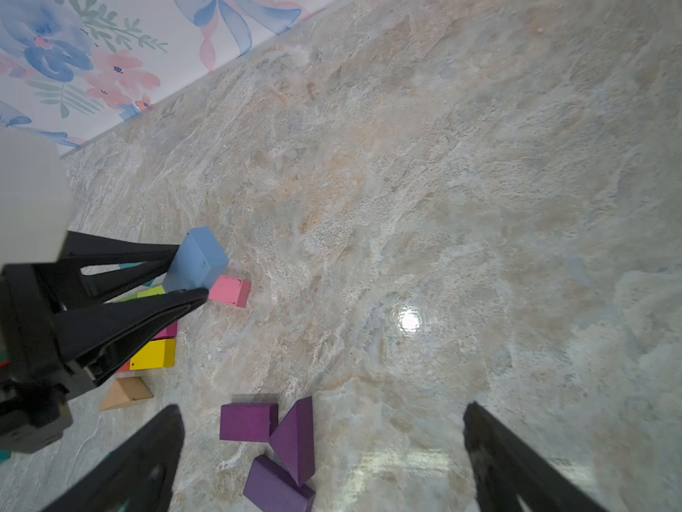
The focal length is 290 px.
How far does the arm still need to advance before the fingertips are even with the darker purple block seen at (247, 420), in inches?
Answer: approximately 4.5 inches
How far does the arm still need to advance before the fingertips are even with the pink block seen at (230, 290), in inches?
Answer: approximately 8.1 inches
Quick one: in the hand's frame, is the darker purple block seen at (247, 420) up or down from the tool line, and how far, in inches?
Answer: down 6.4 inches
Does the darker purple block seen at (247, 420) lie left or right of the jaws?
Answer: left
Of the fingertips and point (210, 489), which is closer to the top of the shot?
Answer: the fingertips
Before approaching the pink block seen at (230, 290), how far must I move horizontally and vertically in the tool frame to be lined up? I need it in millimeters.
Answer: left 110 millimeters, down 86 millimeters
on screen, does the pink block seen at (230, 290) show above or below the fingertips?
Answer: above
